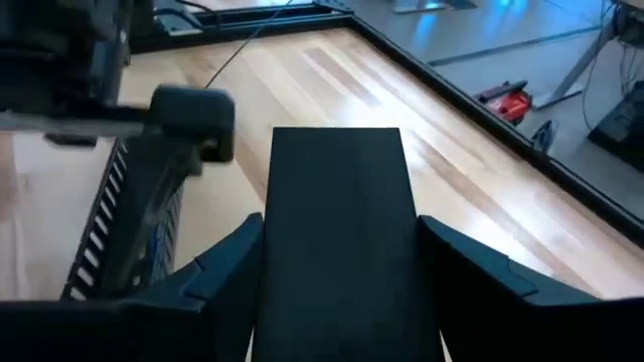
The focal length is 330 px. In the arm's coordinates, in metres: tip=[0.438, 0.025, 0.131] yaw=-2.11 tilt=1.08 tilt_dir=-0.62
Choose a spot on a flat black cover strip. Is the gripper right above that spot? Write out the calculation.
Flat black cover strip: at (340, 231)
Going straight down, the gripper lands at: (354, 234)
Offset right in the picture ≈ -0.007 m
Offset up in the picture ≈ -0.006 m
Picture right, in the arm's axes = (cos(yaw), sin(yaw)) = (cos(-2.11), sin(-2.11)) = (-0.513, -0.858)
Picture up, in the arm's axes = (-sin(yaw), cos(yaw)) = (0.858, -0.513)
Move = offset right × picture right + offset up × picture up = -0.007 × (-0.513, -0.858) + (-0.006) × (0.858, -0.513) = (-0.002, 0.009) m
New position = tip + move = (0.438, 0.025) + (-0.002, 0.009) = (0.436, 0.034) m
Distance to move = √((-0.002)² + 0.009²) = 0.009 m
Lined up (within 0.02 m)? 0.009 < 0.02, so yes
